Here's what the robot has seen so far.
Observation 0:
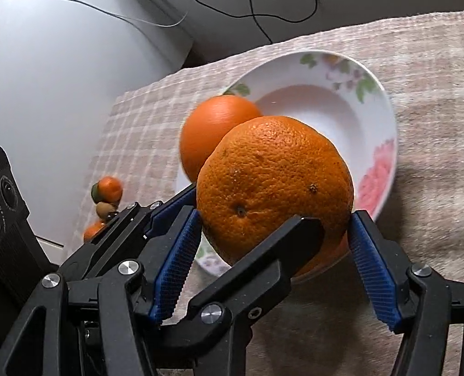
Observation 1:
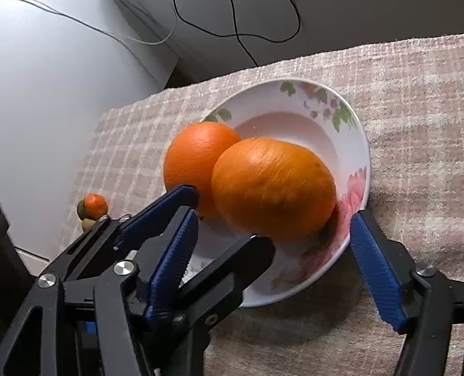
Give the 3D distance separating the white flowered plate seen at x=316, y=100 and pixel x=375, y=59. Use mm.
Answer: 80
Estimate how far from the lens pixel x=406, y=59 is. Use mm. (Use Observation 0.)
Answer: 169
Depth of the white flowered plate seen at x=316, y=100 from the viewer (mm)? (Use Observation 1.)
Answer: 193
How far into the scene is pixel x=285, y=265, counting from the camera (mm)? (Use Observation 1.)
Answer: 172
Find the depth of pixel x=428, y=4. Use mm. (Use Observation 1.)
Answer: 340
